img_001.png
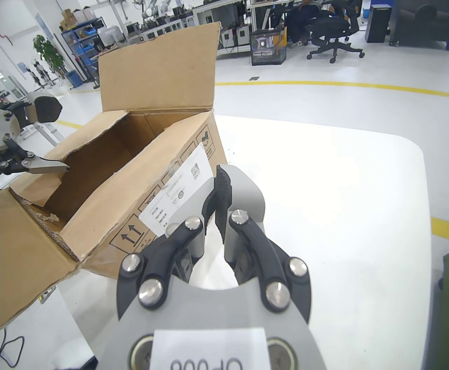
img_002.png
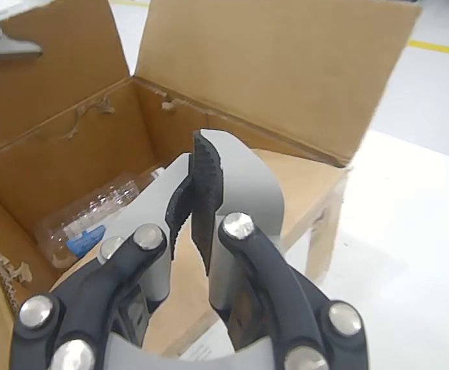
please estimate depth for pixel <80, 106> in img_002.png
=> Around 379 mm.
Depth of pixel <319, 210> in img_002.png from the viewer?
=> Approximately 236 mm.
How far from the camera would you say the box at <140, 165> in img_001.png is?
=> Depth: 213 mm.
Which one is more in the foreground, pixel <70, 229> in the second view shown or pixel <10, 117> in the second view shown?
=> The nearer one is pixel <10, 117> in the second view shown.
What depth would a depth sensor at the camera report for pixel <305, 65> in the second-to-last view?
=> It's 2118 mm away.
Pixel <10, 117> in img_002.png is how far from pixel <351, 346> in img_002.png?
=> Straight line: 388 mm.
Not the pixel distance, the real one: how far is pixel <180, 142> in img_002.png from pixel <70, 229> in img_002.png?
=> The distance is about 186 mm.
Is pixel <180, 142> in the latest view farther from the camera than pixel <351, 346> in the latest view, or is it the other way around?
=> Pixel <180, 142> in the latest view is further away.
